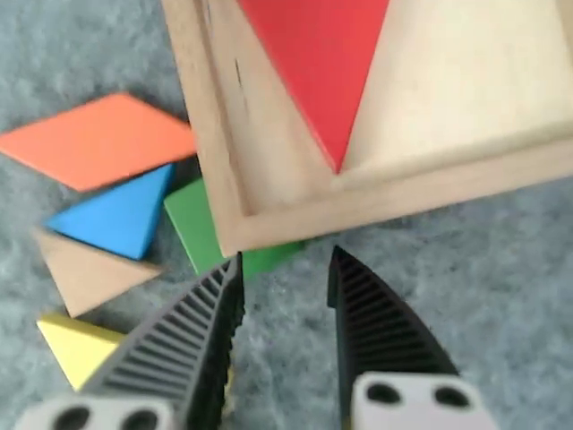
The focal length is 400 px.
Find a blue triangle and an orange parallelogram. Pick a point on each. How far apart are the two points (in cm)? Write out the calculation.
Blue triangle: pixel (115, 218), depth ≈ 13.4 cm
Orange parallelogram: pixel (98, 140), depth ≈ 13.2 cm
Gap across the image ≈ 2.6 cm
Depth gap = 13.4 - 13.2 = 0.2 cm
Straight-line distance = √(gap across the image² + depth gap²) = √(2.6² + 0.2²) = 2.6 cm
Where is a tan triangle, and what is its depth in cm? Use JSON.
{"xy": [85, 269], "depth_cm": 13.9}
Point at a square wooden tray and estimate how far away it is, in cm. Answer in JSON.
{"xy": [402, 193], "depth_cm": 11.8}
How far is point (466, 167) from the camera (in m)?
0.117
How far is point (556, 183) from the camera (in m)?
0.133
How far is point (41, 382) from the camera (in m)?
0.150
